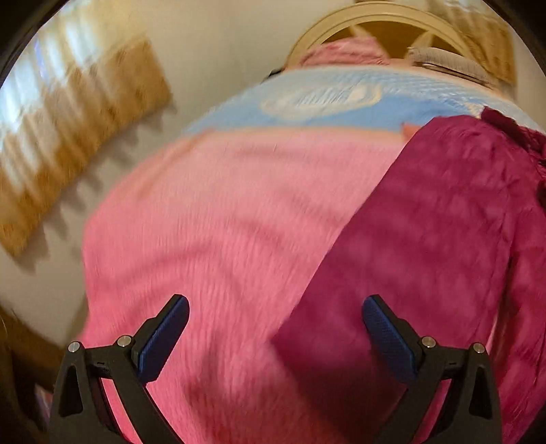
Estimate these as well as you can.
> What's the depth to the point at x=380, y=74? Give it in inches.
23.2 in
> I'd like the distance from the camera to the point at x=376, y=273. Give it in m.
0.128 m
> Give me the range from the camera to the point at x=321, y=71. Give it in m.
0.777 m
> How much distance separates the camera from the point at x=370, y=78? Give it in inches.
22.1 in
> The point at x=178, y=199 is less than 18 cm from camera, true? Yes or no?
no
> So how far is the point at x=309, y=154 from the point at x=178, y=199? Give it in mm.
199 mm
